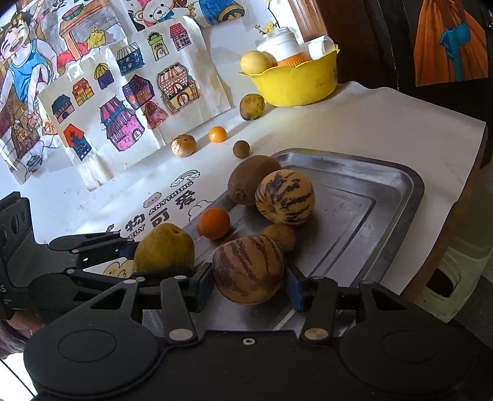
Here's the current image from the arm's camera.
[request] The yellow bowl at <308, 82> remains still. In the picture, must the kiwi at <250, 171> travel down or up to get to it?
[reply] up
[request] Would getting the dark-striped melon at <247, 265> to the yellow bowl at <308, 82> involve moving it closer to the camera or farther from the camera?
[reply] farther
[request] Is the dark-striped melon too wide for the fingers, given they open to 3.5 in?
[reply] no
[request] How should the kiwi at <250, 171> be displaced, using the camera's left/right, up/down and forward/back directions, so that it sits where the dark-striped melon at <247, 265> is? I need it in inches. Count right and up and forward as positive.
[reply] (-0.1, -2.7, -4.2)
